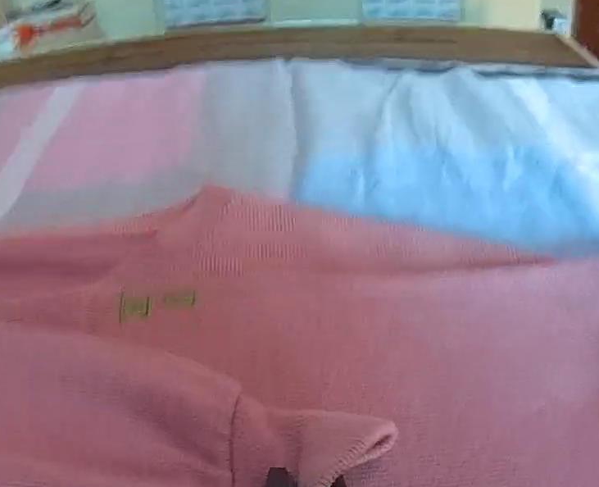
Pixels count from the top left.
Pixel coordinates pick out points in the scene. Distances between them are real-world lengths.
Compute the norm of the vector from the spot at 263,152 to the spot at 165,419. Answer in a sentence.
The distance is about 185mm.

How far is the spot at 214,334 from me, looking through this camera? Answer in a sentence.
I'd say 206mm.

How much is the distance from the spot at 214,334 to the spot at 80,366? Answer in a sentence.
It's about 47mm.

